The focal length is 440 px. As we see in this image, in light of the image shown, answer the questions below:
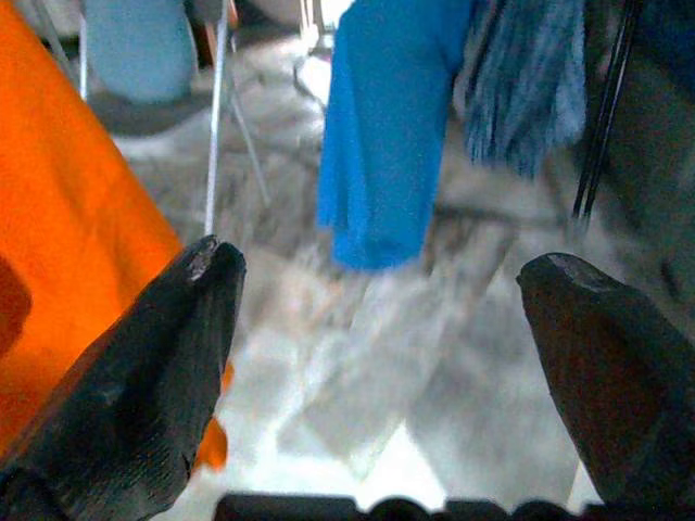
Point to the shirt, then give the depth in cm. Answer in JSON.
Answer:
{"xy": [77, 238], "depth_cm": 29.8}

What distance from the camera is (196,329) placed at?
7.2 centimetres

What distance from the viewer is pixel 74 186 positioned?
0.296 metres

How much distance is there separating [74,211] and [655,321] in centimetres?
32.9

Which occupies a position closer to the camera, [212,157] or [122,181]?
[122,181]

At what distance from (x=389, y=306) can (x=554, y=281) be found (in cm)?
97.8

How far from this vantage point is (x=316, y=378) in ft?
3.023

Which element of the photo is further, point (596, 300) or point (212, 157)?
point (212, 157)

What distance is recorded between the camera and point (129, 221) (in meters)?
0.331

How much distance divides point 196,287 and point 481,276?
110.5 centimetres

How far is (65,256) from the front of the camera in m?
0.293

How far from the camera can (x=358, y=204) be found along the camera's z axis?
815 millimetres

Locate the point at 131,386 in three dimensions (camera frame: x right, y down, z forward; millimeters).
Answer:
(-29, 17, 58)

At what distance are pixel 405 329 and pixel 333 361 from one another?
182mm

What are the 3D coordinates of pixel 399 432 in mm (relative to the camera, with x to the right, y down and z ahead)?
(97, 334, 830)

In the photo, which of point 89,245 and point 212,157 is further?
point 212,157

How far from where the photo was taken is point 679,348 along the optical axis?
64 millimetres

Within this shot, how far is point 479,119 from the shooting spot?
29.15 inches
